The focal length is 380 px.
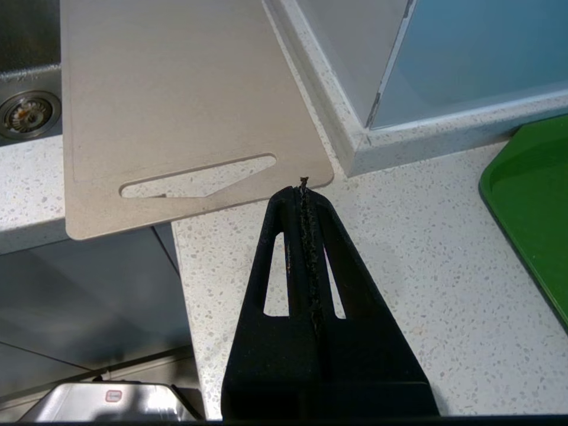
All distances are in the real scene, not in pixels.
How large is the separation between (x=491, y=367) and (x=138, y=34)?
1.584ft

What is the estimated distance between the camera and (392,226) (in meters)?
0.339

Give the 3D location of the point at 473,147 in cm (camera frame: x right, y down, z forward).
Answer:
(18.4, -6.4, 38.1)

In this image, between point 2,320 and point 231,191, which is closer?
point 231,191

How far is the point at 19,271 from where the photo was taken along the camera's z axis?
398 mm

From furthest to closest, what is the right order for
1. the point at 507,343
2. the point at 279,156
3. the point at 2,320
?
the point at 2,320
the point at 279,156
the point at 507,343

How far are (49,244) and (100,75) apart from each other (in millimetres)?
191

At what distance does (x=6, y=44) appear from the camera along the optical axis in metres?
0.666

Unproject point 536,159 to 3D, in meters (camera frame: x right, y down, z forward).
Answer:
(0.235, -0.050, 0.367)

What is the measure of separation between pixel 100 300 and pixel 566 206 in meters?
0.552

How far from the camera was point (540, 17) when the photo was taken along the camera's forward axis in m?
0.265

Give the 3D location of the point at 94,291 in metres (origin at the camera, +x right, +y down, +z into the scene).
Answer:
(-0.249, 0.103, 0.488)

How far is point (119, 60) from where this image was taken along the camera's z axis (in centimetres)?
42.0

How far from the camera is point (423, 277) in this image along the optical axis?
316 mm

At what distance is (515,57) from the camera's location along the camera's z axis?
0.298 meters

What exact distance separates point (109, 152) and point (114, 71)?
0.110m

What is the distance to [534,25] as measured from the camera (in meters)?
0.272

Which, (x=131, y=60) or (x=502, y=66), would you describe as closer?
(x=502, y=66)

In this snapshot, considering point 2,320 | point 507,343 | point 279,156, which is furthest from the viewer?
point 2,320

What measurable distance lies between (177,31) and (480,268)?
0.407 meters

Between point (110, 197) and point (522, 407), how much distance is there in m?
0.364

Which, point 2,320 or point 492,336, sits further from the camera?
point 2,320

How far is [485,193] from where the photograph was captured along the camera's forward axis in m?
0.351
